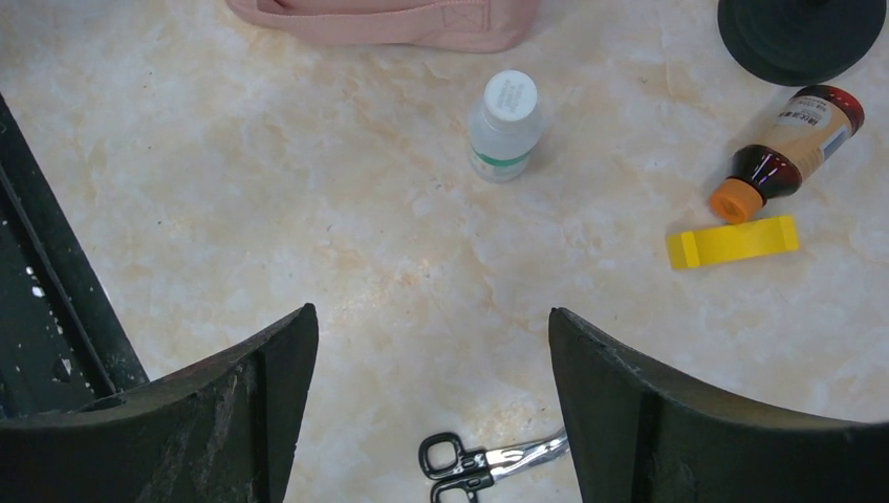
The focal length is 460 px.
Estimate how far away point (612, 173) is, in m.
0.34
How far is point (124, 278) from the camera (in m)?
0.35
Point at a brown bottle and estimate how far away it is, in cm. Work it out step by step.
Location: (819, 119)
Edges: (763, 134), (806, 178)
Apparent span = √((806 - 763)² + (178 - 134)²) = 62 px
True span ≈ 3.9 cm
Distance from the camera = focal length × true span / apparent span = 460 × 3.9 / 62 = 28.9 cm
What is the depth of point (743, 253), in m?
0.31
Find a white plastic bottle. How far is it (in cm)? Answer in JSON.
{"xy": [504, 114], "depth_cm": 24.2}
